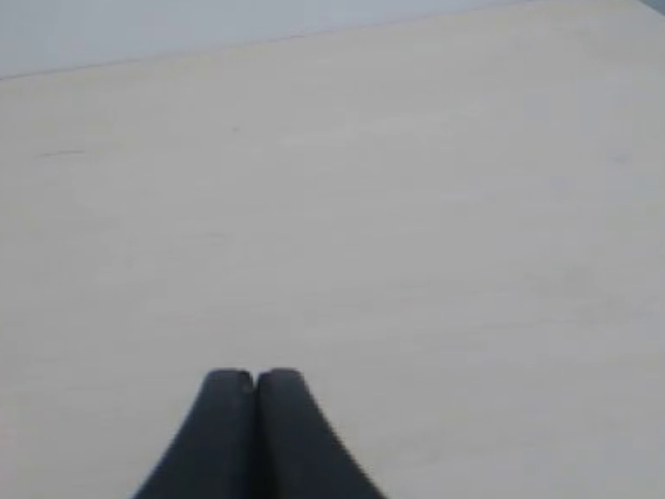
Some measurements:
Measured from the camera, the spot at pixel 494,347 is 38.7cm away.
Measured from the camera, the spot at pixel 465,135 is 54.0cm away.
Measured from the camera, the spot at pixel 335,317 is 40.4cm away.
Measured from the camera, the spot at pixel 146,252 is 45.5cm away.
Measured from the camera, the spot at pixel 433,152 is 52.4cm away.
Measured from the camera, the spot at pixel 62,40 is 65.0cm away.
